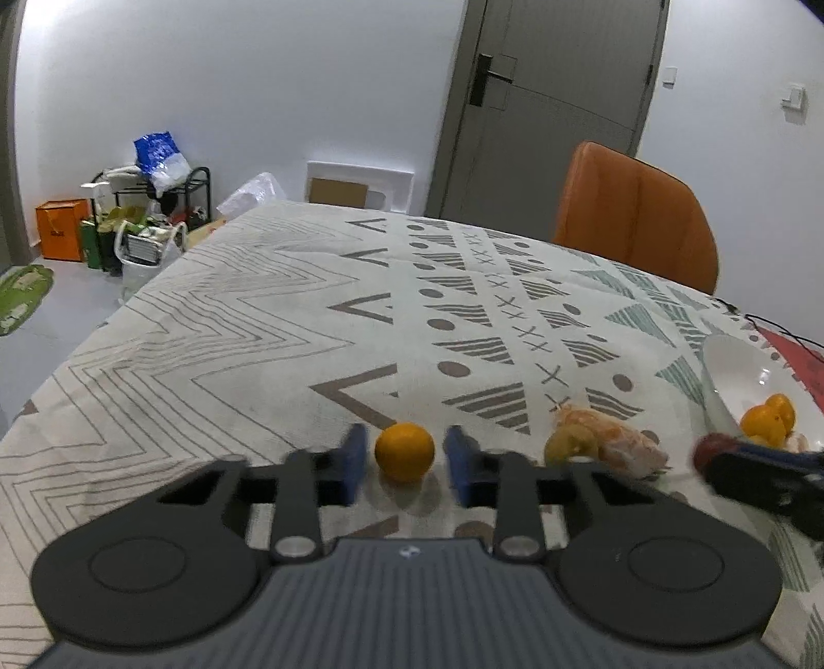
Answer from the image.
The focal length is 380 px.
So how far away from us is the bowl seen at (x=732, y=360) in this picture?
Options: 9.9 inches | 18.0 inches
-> 9.9 inches
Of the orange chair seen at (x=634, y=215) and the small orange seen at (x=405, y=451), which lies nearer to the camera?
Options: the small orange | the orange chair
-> the small orange
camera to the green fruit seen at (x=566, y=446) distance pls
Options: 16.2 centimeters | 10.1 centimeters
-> 16.2 centimeters
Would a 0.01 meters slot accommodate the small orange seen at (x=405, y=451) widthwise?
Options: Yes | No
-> No
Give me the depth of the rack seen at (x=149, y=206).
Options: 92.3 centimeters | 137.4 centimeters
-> 137.4 centimeters
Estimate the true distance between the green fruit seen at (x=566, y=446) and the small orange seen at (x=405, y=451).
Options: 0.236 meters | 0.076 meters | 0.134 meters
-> 0.076 meters
